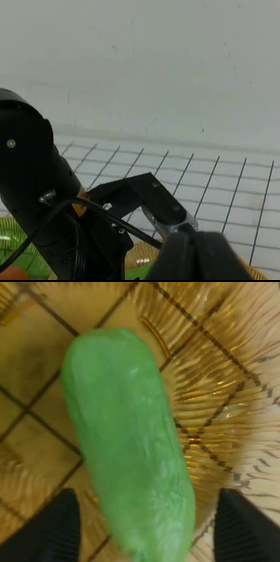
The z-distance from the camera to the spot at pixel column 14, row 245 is 71.9 centimeters.
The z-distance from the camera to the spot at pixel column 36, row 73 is 94.2 centimeters.
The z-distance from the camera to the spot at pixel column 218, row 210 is 75.6 centimeters.
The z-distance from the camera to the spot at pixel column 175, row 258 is 9.9 centimeters.
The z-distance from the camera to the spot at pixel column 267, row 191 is 78.2 centimeters.
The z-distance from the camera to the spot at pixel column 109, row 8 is 82.1 centimeters.
